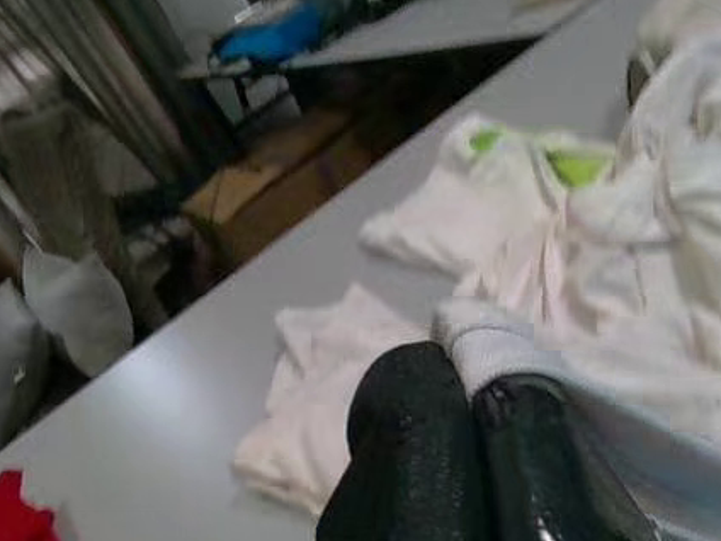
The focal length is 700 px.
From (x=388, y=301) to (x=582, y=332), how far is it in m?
0.228

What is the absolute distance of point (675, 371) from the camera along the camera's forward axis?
311 millimetres

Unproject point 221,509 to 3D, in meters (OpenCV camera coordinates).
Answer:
(-0.094, 0.163, 0.465)

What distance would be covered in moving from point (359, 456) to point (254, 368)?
21.04 inches

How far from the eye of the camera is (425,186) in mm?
712

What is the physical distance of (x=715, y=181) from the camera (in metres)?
0.340

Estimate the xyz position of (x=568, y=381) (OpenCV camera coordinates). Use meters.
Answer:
(0.026, 0.014, 0.083)

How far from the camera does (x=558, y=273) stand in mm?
418

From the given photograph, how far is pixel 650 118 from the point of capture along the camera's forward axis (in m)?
0.415

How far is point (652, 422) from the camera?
0.287ft

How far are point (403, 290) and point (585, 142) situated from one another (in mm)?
206

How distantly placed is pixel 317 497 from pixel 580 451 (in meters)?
0.368

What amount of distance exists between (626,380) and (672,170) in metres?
0.122

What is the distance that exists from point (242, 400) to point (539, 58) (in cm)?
55.8

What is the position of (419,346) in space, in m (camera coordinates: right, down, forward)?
(0.008, 0.010, 0.093)

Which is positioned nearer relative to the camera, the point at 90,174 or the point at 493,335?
the point at 493,335

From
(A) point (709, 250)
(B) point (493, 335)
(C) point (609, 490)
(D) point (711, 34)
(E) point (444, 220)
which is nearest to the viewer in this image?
(C) point (609, 490)

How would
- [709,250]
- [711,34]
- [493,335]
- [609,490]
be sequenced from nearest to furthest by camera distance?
1. [609,490]
2. [493,335]
3. [709,250]
4. [711,34]

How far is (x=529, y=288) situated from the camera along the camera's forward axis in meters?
0.436

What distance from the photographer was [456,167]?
699 millimetres

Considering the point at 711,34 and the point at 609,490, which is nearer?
the point at 609,490

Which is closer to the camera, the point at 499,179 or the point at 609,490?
the point at 609,490

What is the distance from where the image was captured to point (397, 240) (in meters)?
0.619
